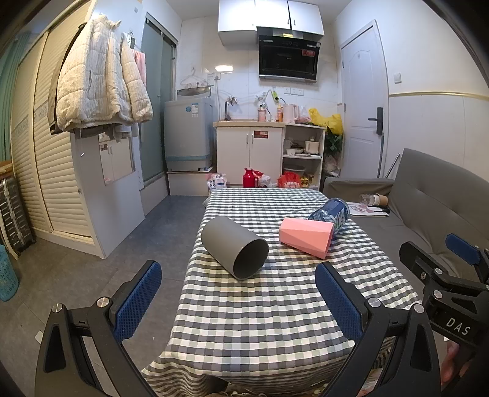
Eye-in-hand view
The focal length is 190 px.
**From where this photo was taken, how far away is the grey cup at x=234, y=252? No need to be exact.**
It's 25 centimeters away.

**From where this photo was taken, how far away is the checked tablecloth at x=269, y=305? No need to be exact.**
It's 23 centimeters away.

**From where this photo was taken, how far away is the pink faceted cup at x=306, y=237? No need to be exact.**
It's 32 centimeters away.

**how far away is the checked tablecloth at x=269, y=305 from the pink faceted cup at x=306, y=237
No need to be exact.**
Looks like 14 centimeters.

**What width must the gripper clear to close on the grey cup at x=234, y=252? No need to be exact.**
About 7 centimeters.

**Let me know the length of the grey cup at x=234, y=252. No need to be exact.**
That's around 12 centimeters.

